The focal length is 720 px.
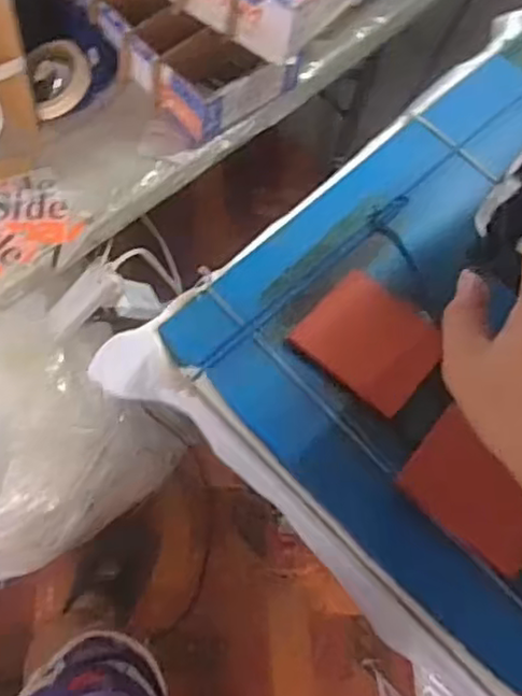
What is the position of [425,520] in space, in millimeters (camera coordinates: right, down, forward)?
(107, 113, 512)

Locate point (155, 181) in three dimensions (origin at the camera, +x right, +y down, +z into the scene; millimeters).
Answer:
(-124, -196, 826)

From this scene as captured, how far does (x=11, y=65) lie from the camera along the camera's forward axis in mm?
704

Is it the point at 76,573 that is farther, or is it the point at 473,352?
the point at 76,573

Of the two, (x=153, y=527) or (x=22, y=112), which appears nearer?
(x=22, y=112)

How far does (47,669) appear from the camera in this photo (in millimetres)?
706

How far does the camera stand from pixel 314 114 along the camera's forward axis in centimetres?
165.1

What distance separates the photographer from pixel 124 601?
4.424ft

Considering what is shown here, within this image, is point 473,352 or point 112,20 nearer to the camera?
point 473,352

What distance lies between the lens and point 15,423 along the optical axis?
0.91 m

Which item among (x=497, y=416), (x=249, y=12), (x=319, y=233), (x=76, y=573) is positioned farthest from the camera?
(x=76, y=573)

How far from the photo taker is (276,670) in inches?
53.79

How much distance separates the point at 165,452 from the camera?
142.0 cm

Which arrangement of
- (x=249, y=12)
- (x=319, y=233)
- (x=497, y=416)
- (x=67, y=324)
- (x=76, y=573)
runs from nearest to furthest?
(x=497, y=416), (x=319, y=233), (x=249, y=12), (x=67, y=324), (x=76, y=573)

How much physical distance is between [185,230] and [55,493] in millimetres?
836

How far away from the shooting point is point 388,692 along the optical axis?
136.2cm

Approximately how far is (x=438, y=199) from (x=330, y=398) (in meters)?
0.20

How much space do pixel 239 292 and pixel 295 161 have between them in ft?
3.91

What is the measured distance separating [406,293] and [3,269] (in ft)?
1.39

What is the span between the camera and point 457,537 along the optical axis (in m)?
0.51

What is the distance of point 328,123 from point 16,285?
42.75 inches

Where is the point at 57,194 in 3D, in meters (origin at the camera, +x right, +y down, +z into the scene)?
(-0.232, -0.176, 0.792)

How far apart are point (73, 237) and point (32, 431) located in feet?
0.98
